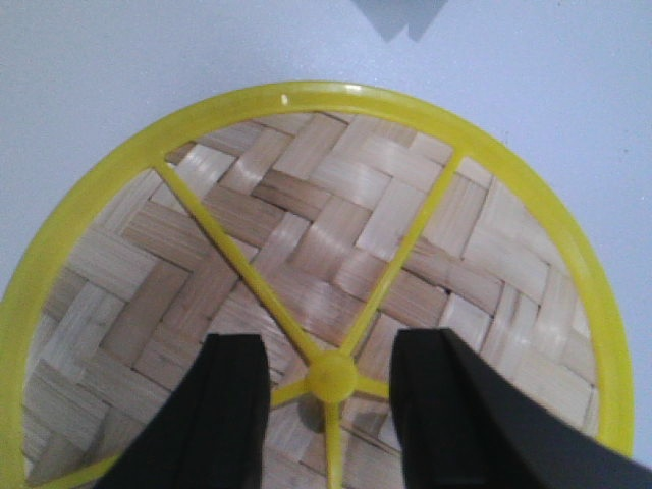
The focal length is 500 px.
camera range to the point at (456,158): 19.5 centimetres
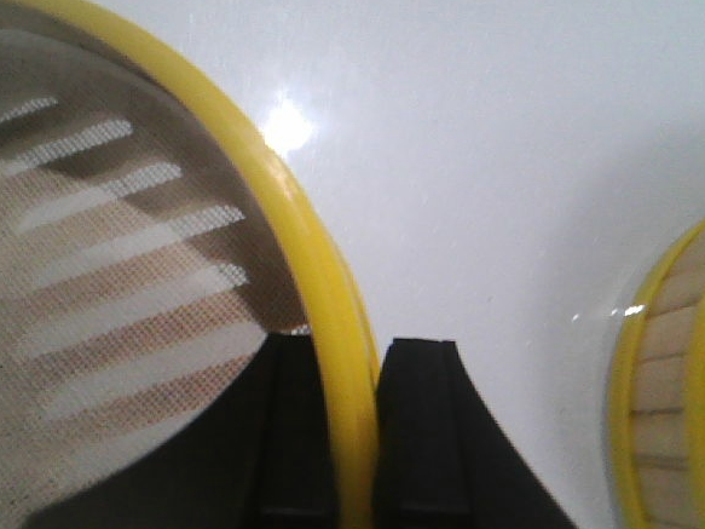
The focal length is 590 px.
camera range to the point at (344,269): 10.1 centimetres
